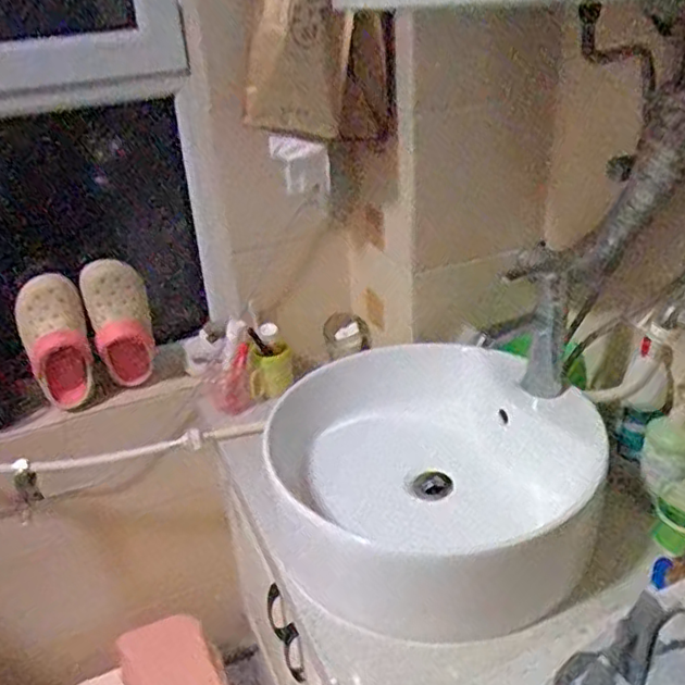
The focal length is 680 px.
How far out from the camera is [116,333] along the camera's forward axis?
1.271 metres

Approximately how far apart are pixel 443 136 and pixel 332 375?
0.408 meters

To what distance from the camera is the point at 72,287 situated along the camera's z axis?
4.040 feet

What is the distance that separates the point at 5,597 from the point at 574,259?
1279mm

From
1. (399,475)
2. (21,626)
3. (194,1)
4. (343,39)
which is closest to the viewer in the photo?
(343,39)

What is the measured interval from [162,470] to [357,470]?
49.8 centimetres

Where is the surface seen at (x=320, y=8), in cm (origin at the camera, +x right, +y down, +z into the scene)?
(-3.3, -49.6, 100.9)

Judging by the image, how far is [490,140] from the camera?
1.076 m

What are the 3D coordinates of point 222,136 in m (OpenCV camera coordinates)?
(-0.200, -0.343, 1.131)

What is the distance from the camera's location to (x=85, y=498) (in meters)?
1.314

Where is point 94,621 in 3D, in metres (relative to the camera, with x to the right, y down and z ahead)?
(-0.554, 0.622, 1.515)

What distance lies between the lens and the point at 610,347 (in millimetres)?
1071

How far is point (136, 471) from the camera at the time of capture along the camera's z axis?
1.318 m

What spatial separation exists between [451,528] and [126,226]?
1016mm

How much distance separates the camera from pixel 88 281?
1211 mm

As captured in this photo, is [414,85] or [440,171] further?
[440,171]

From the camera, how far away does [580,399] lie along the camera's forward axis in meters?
0.957

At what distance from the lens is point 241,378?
1.280 metres

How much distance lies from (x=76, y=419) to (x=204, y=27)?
2.467ft

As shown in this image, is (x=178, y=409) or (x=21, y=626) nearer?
(x=178, y=409)

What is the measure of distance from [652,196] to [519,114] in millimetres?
291

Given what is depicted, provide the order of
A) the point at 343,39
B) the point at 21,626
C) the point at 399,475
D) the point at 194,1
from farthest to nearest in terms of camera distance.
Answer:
the point at 21,626 → the point at 194,1 → the point at 399,475 → the point at 343,39

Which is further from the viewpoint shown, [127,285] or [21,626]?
[21,626]
